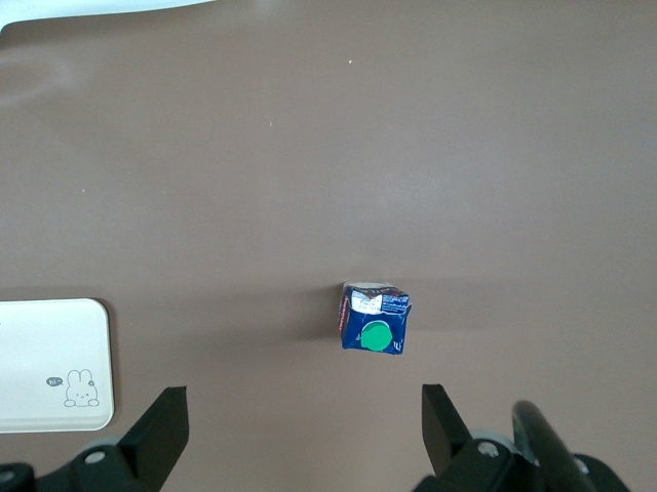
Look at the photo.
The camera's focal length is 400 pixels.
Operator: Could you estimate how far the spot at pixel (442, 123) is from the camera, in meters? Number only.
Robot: 0.612
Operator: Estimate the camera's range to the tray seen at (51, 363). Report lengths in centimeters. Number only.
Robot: 65.5
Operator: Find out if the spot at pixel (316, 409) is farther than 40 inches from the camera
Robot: No
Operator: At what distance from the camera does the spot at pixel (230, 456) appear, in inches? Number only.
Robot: 25.8
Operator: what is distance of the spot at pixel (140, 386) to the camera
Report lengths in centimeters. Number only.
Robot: 65.6
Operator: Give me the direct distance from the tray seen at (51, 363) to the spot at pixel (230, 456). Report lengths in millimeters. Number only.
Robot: 336
